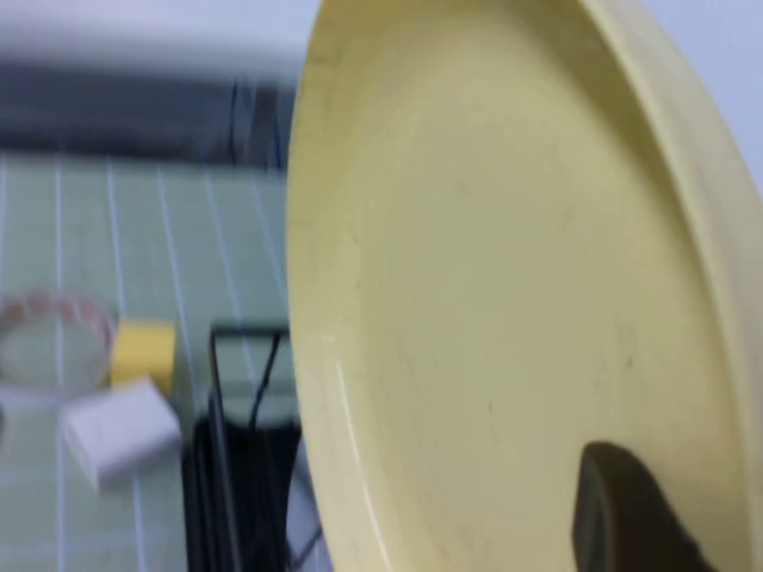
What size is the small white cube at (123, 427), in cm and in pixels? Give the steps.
Real size ~ 5.9 cm
Opposite edges: (73, 452), (168, 405)
Size in the image = sqrt((168 - 73)**2 + (452 - 405)**2) = 106 px
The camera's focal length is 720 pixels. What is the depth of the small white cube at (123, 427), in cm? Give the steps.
Distance = focal length * real size / size in the image = 720 * 5.9 / 106 = 40.1 cm
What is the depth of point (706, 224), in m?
0.08
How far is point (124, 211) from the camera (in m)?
0.56
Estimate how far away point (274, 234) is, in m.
0.59
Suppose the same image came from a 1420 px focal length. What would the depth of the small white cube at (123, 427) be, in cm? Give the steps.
Distance = focal length * real size / size in the image = 1420 * 5.9 / 106 = 79.0 cm
